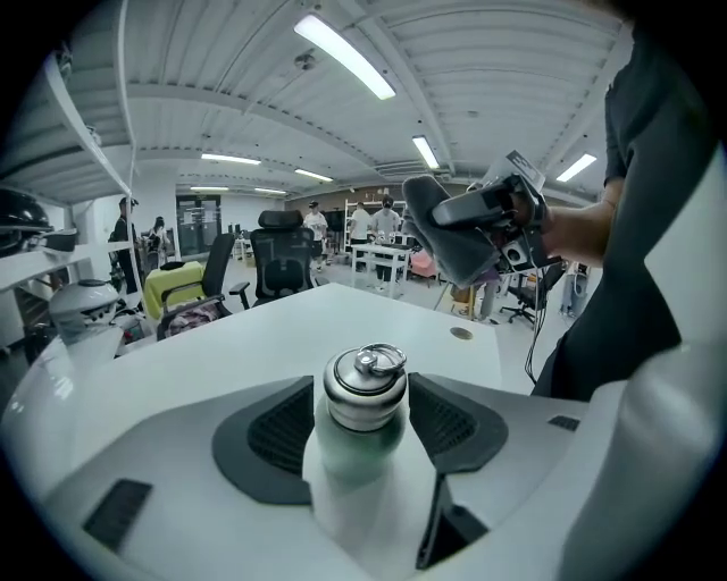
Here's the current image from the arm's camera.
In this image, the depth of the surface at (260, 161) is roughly 2854 millimetres.
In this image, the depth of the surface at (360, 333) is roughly 385 millimetres.
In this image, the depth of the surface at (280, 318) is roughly 422 millimetres.
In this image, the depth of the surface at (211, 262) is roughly 940 millimetres.
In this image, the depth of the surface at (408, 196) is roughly 161 millimetres.
